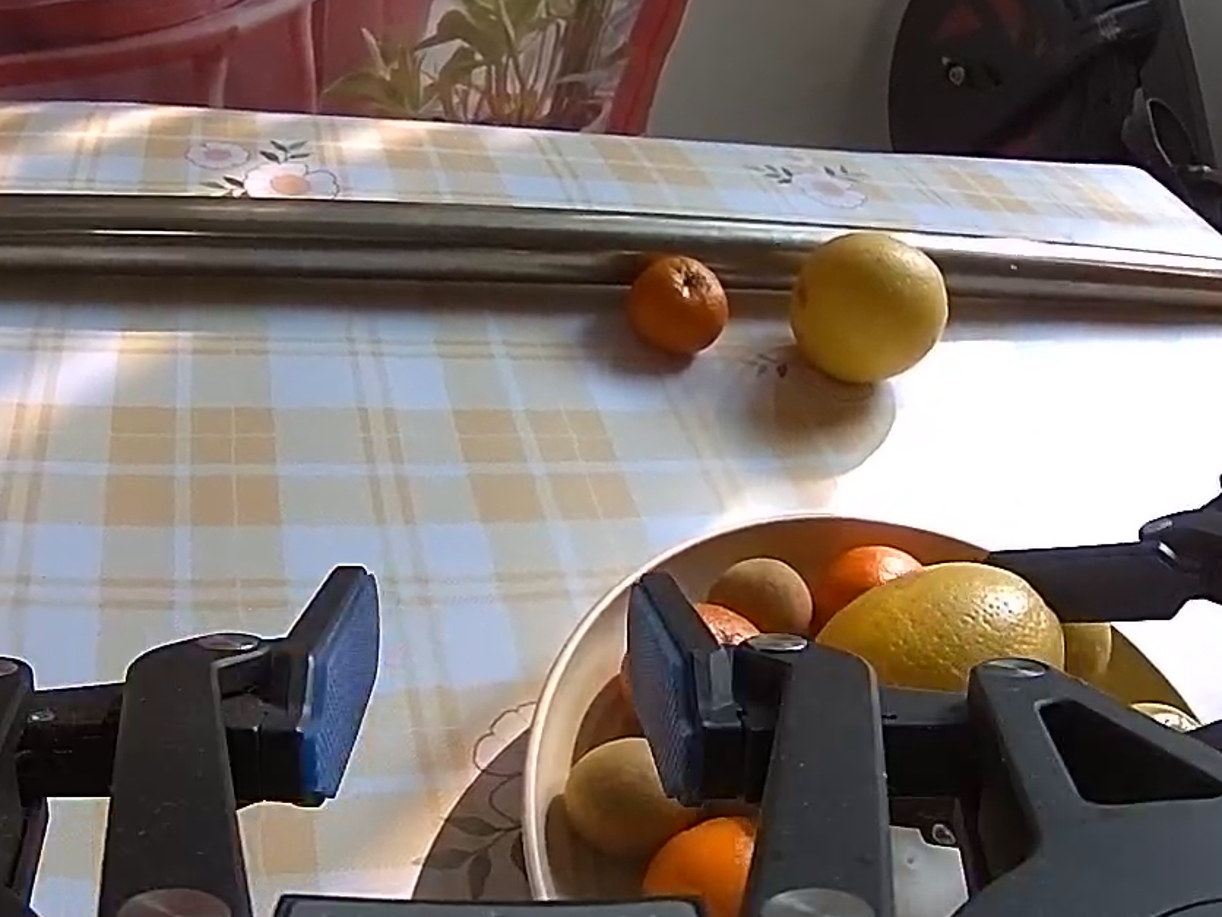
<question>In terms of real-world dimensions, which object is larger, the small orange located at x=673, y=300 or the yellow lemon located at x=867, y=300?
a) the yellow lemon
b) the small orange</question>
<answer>a) the yellow lemon</answer>
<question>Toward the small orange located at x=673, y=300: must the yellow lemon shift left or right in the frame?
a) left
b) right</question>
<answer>a) left</answer>
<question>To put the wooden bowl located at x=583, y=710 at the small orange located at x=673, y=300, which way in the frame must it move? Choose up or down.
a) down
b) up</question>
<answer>b) up</answer>
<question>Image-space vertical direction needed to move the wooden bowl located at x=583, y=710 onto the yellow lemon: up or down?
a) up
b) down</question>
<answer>a) up</answer>
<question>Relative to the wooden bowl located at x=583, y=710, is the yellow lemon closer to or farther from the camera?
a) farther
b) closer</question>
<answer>a) farther</answer>
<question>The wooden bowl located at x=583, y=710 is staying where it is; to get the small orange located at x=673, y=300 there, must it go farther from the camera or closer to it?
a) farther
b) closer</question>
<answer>b) closer</answer>
